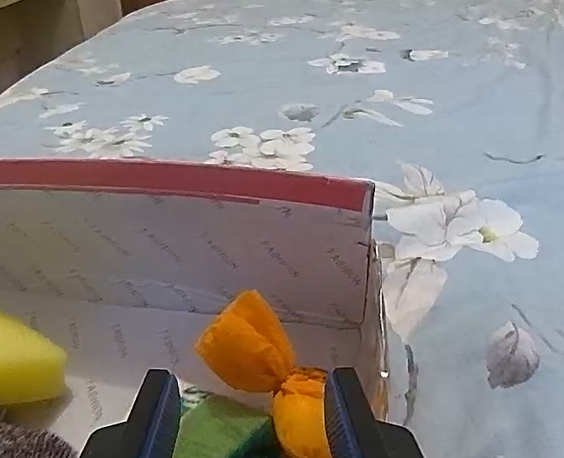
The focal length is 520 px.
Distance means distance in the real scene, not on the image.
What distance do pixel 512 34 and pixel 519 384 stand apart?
29.78 inches

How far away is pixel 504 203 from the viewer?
32.0 centimetres

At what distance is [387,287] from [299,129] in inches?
8.51

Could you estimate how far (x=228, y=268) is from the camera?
8.90 inches

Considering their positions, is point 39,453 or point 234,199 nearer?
point 39,453

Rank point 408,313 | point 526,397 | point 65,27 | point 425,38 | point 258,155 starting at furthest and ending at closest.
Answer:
point 65,27 → point 425,38 → point 258,155 → point 408,313 → point 526,397

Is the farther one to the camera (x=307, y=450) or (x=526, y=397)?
(x=526, y=397)

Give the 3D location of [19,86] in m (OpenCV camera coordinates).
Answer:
(-0.384, -0.215, 0.674)

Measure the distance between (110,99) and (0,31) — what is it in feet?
5.763

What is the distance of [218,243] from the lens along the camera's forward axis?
215 mm

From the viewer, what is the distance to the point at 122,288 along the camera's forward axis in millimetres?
252

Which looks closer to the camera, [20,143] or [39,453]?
[39,453]

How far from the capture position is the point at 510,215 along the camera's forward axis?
0.311m

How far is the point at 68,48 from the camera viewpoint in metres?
1.992

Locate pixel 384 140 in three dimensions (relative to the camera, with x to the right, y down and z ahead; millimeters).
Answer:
(84, -73, 414)

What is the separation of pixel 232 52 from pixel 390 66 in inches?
8.91

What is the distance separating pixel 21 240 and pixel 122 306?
64 mm

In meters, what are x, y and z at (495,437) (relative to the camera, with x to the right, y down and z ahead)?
(0.082, 0.078, 0.174)

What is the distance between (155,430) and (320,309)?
5.71 inches

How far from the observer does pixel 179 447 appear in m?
0.155

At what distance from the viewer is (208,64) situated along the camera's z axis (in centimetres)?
64.7

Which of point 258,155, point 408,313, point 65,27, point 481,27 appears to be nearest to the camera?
point 408,313

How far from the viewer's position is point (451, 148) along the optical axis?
40.4cm
